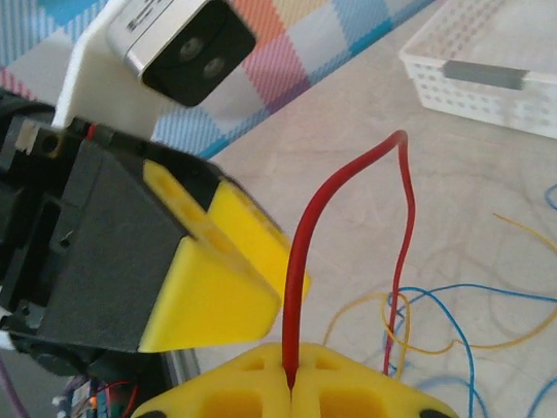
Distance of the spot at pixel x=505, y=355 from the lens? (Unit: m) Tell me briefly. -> 0.294 m or so.
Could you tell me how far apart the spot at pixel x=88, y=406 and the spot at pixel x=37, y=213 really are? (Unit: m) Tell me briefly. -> Around 0.371 m, point to point.
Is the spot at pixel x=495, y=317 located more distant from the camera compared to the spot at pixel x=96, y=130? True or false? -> true
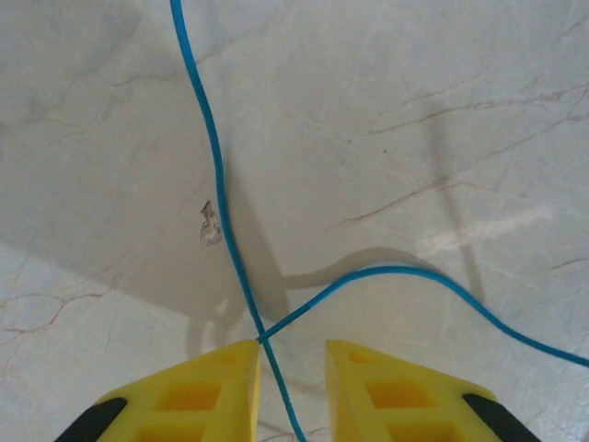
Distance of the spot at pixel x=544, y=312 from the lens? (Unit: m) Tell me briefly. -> 0.091 m or so.
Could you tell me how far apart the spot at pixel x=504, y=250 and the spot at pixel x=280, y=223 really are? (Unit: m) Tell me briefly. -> Around 0.054 m, point to point.
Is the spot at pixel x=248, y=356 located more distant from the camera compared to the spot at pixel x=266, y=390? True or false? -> false
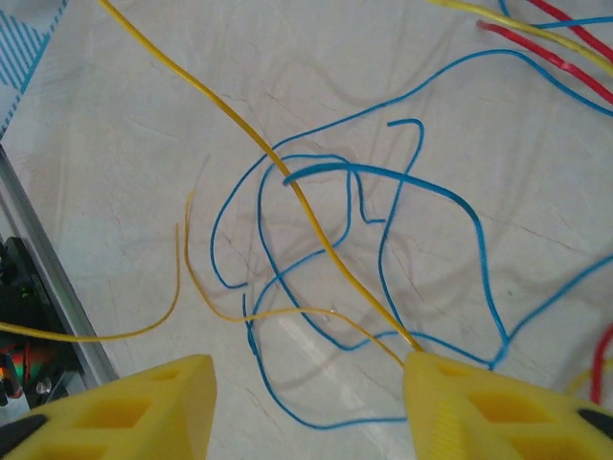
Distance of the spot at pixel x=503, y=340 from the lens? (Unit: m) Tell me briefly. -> 0.166 m or so.
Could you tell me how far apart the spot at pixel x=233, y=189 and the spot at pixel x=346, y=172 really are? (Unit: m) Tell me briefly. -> Around 0.087 m, point to point.
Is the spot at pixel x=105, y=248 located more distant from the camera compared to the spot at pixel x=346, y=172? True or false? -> true
